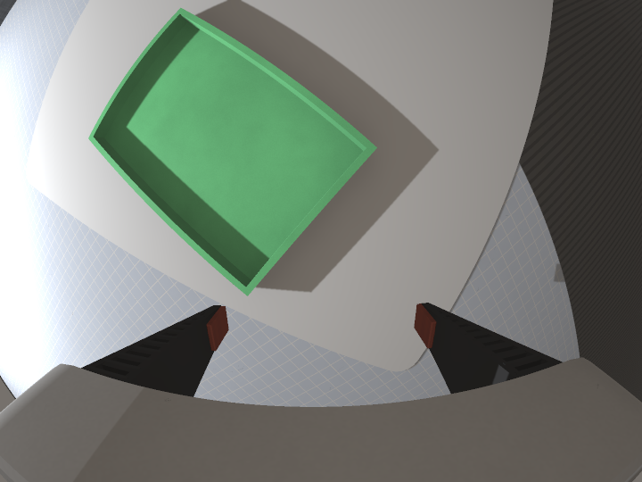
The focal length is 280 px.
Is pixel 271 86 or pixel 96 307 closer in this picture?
pixel 271 86

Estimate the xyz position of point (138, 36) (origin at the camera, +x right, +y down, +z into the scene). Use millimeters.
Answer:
(-163, -183, 161)

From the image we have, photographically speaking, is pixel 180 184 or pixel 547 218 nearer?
pixel 180 184

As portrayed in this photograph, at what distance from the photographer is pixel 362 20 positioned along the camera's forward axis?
0.160 metres

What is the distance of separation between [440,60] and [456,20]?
48 millimetres

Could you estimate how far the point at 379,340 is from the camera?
0.208 m

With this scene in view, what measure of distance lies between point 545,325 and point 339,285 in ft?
0.722

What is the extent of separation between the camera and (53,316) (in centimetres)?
22.1

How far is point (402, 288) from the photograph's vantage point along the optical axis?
199 millimetres

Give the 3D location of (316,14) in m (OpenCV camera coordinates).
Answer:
(-0.003, -0.170, 0.160)

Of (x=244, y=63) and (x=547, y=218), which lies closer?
(x=244, y=63)

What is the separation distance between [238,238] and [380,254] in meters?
0.102

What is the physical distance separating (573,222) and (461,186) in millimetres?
1382

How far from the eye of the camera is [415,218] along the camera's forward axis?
0.189 meters

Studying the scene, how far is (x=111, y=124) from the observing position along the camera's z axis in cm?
17.5

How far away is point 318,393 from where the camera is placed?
222 mm

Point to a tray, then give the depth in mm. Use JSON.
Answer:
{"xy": [226, 146], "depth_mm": 179}

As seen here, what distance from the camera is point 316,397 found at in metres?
0.223
